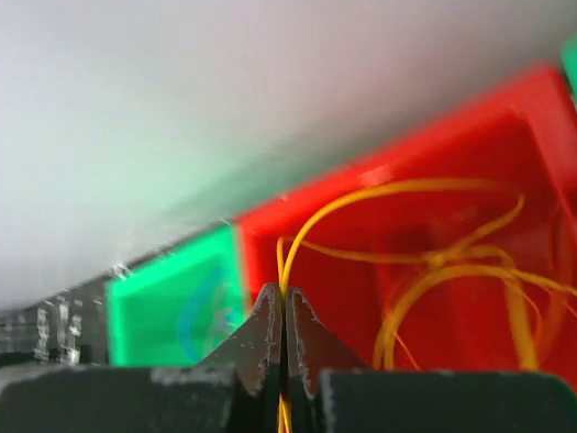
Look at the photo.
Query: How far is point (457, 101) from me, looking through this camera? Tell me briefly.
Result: Its depth is about 18.3 cm.
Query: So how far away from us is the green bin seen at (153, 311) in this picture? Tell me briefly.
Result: Somewhere near 25.0 cm.
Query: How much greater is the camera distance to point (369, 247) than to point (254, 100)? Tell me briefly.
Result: 3.9 cm.
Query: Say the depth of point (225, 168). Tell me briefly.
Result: 22.0 cm.
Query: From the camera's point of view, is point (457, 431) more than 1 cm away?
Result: Yes.
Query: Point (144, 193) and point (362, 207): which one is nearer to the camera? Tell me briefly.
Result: The nearer one is point (362, 207).
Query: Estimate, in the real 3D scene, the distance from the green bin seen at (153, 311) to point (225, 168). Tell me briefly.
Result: They're about 9.8 cm apart.
